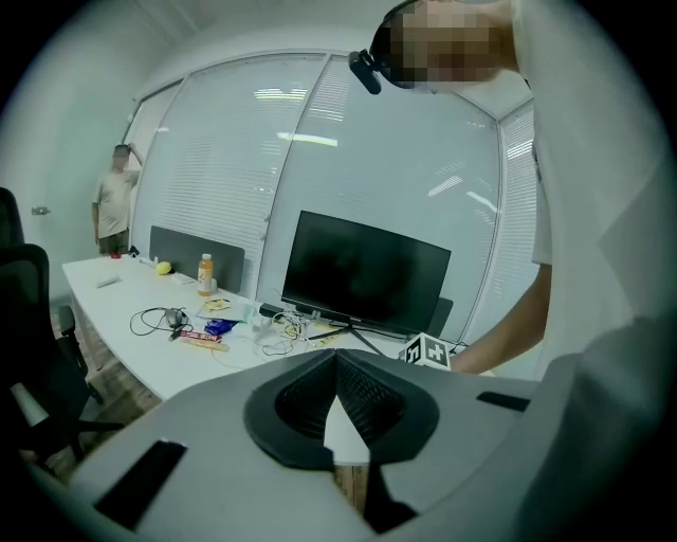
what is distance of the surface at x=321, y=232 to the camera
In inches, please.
22.7
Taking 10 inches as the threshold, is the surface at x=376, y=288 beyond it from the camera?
Yep
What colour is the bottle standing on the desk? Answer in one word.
Orange
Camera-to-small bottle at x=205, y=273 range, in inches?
24.4
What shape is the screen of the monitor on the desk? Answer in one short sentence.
The screen is rectangular.
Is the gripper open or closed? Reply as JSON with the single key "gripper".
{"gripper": "closed"}
